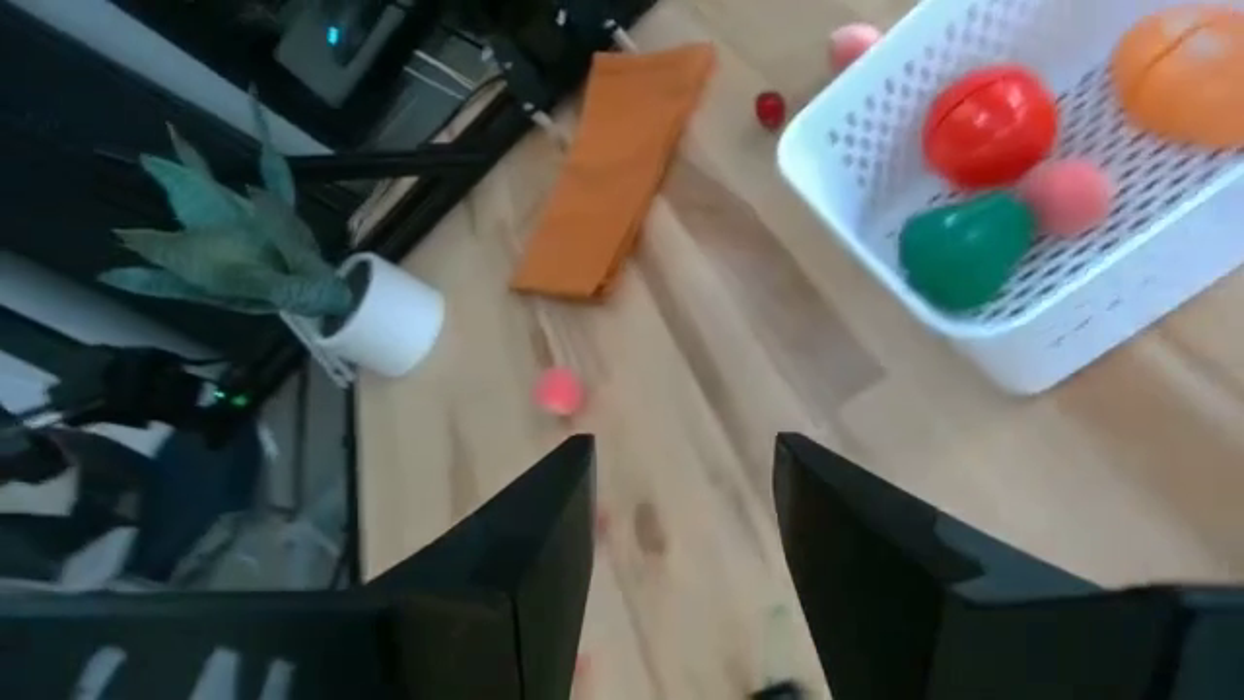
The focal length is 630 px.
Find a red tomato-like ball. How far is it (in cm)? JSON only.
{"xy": [992, 123], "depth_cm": 27.4}
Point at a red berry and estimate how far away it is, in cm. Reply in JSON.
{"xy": [770, 105], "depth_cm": 41.2}
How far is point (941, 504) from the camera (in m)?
0.268
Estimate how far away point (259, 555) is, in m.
1.838
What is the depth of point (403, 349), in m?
0.569
